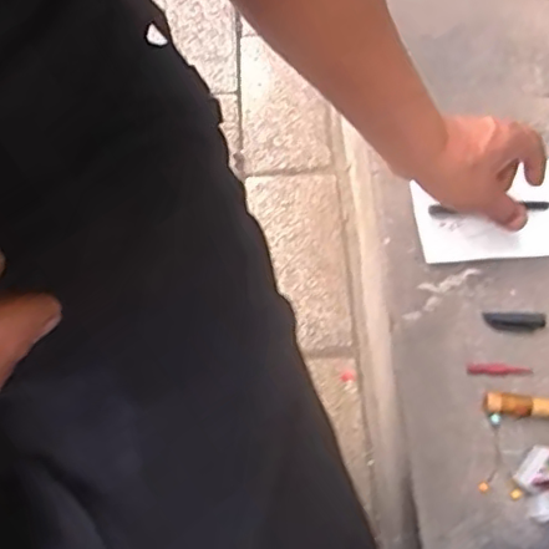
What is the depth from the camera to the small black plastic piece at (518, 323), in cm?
61.0
